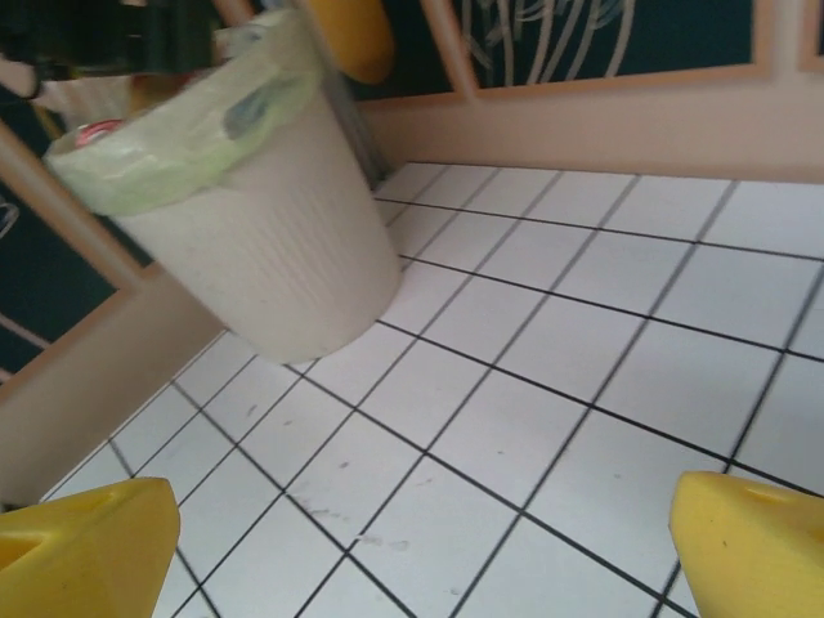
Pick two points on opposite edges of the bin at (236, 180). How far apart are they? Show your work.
Physical span ≈ 29.4 cm
Opposite edges: (177, 95), (333, 349)
Span in pixels = √((333 - 177)² + (349 - 95)²) = 298 px
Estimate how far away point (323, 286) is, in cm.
52.5
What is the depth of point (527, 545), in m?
0.345
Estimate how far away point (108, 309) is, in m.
0.679
